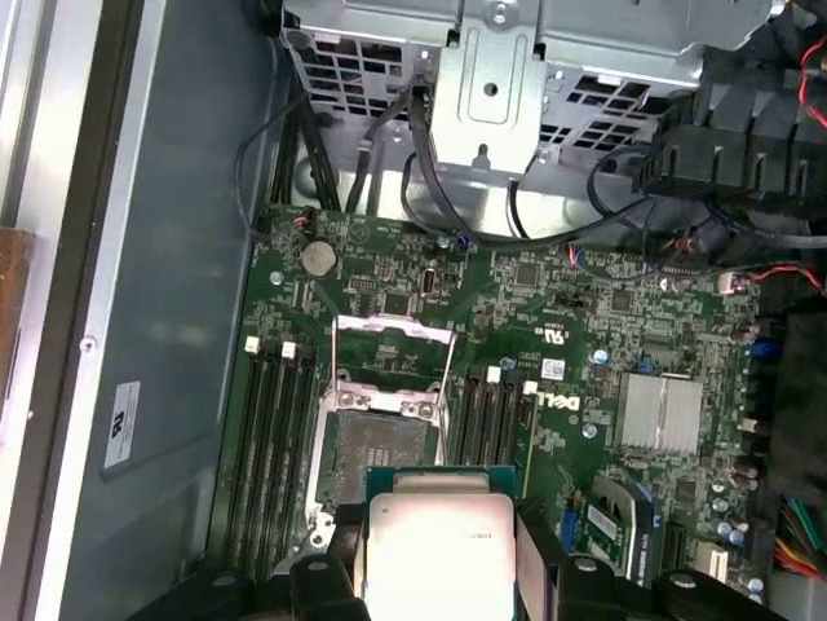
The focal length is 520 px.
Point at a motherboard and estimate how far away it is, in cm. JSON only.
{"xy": [397, 346], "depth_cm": 30.1}
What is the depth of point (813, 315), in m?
0.265
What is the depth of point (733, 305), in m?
0.306
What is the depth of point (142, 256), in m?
0.184
